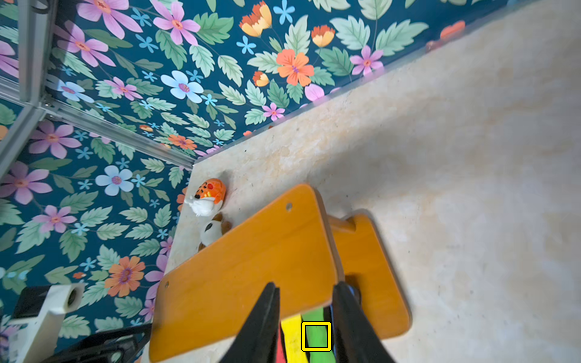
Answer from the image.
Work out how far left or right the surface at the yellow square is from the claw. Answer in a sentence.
I'd say 1.9 centimetres right.
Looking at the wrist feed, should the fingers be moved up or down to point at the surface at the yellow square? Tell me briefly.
Needs to go down.
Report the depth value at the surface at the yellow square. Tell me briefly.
Somewhere near 25.5 centimetres.
